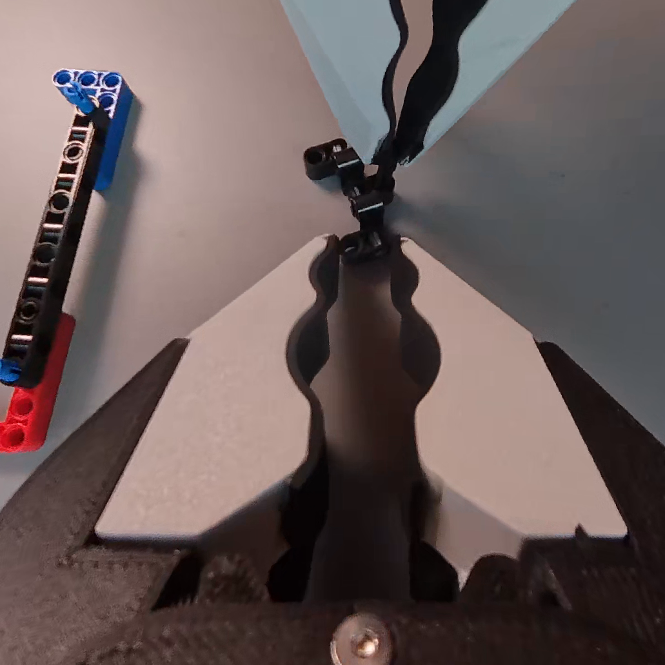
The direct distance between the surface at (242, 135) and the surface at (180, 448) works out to 12 cm.
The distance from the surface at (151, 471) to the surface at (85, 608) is 2 cm.
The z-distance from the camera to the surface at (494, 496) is 7 cm.
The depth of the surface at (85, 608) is 6 cm.
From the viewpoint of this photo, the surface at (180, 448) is 8 cm away.
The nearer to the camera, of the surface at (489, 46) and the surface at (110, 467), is the surface at (110, 467).
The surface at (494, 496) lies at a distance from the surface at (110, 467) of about 5 cm.
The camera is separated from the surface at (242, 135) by 17 cm.
